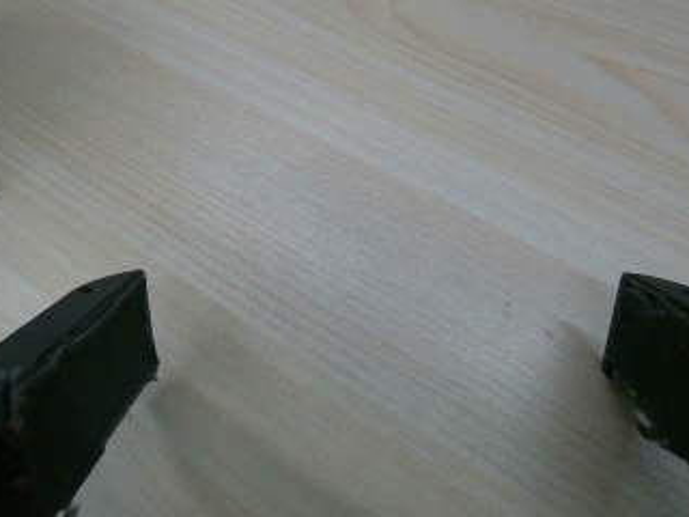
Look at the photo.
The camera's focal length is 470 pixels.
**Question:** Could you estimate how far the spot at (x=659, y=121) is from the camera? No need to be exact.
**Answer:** 0.13 m

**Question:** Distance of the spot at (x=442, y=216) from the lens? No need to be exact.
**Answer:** 0.12 m

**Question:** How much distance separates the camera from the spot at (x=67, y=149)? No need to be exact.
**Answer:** 0.13 m

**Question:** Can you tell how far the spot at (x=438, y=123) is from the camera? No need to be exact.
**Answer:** 0.13 m

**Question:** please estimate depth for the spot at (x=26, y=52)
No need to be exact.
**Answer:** 0.15 m

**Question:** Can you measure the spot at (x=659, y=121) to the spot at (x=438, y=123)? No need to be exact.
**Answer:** 0.06 m

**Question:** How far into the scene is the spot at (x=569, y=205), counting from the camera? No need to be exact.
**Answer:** 0.12 m

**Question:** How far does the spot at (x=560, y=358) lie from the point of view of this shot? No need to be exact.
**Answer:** 0.10 m

